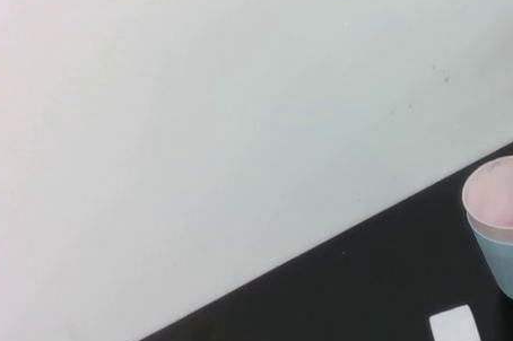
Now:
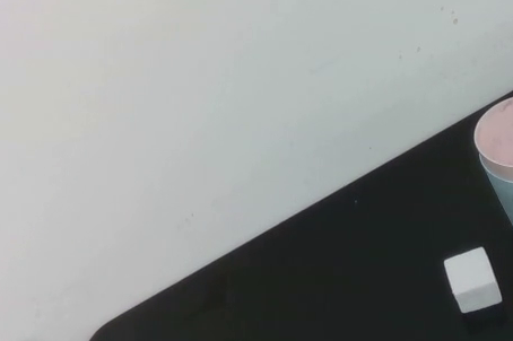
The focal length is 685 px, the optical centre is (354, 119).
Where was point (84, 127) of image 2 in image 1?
[80, 171]
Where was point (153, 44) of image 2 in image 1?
[153, 94]
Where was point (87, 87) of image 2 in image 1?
[87, 133]
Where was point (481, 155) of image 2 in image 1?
[469, 214]
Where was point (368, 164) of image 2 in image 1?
[358, 216]
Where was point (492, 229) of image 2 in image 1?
[477, 288]
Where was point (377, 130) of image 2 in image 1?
[368, 183]
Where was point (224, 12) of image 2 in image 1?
[224, 66]
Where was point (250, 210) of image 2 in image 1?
[238, 258]
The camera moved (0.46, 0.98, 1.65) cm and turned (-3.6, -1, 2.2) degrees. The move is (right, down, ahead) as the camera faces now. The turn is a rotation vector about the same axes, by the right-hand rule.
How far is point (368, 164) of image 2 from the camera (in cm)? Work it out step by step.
Match in image 1: (358, 216)
Lens distortion: small
Without the rotation = (358, 216) rotated by (3.6, 1, -2.2) degrees = (373, 172)
Parallax in y = 172 − 164 = 8 px, too small to triangulate
Depth by eye ≈ 71.0 cm
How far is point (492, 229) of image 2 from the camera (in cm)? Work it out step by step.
Match in image 1: (477, 288)
Lens distortion: small
Without the rotation = (477, 288) rotated by (3.6, 1, -2.2) degrees = (493, 238)
Parallax in y = 238 − 229 = 9 px, too small to triangulate
Depth by eye ≈ 59.9 cm
